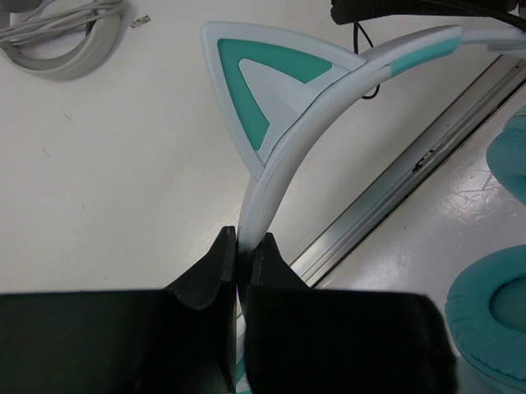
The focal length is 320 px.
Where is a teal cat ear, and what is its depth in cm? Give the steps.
Pixel: (269, 71)
Edge pixels: (207, 24), (302, 112)
Span in pixels = √((302 - 207)² + (112 - 24)²) = 129 px
True span ≈ 3.9 cm
Distance = focal length × true span / span in pixels = 320 × 3.9 / 129 = 9.7 cm
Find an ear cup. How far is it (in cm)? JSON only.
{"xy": [514, 172], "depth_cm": 13.8}
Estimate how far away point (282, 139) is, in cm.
10.9
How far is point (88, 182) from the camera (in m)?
0.468
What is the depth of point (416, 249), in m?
0.390
